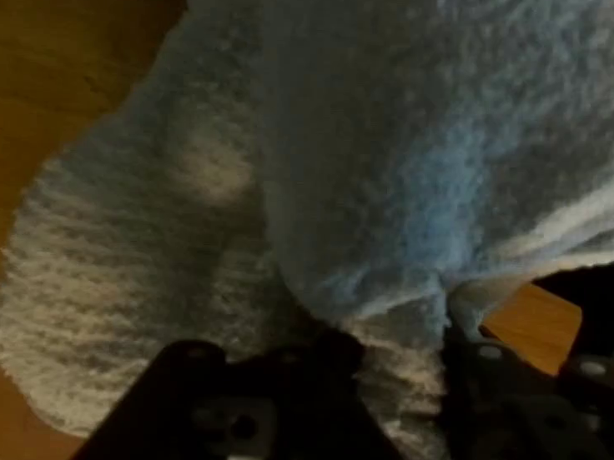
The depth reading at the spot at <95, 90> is 27.3 cm.
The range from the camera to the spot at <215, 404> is 10.7 cm.
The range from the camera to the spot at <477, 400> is 12.0 cm.
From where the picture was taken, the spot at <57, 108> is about 27.3 cm away.
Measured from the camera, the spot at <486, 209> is 14.2 cm away.
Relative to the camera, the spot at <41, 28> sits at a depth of 26.8 cm.
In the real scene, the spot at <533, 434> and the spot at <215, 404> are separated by 5.3 cm, point to point.
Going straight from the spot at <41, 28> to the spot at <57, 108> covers 3.5 cm.
